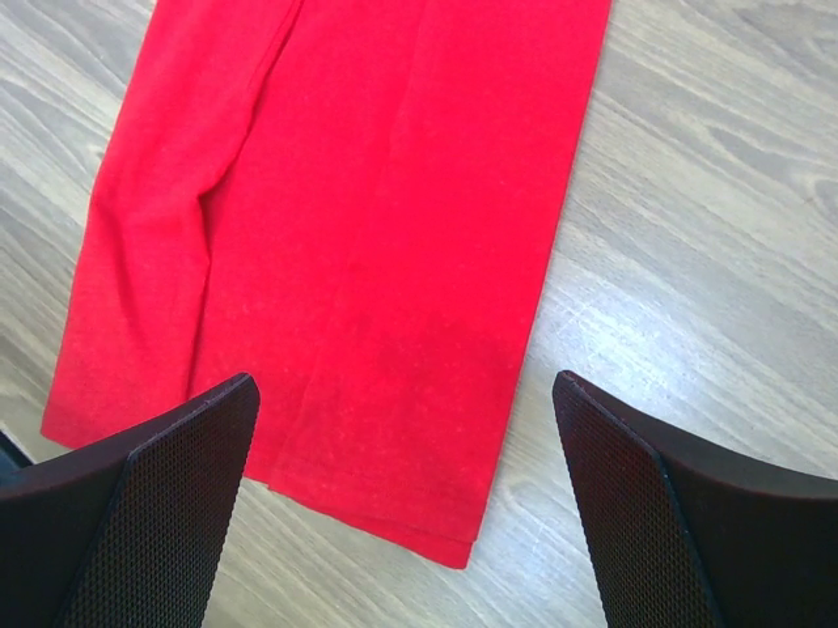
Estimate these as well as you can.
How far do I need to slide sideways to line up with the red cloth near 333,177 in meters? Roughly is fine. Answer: 0.04 m left
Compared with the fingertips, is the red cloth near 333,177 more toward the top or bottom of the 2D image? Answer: top
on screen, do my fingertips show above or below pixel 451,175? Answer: below
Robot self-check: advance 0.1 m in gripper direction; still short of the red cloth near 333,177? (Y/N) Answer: Y
